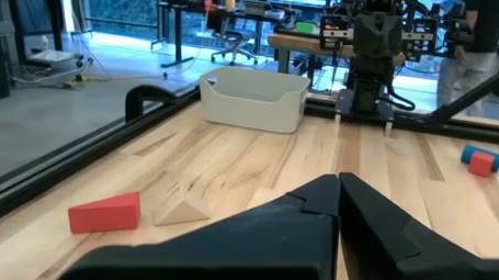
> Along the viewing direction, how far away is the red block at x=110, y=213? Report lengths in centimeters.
That's 34.7 cm.
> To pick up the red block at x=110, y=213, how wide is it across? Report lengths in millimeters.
About 31 mm across.
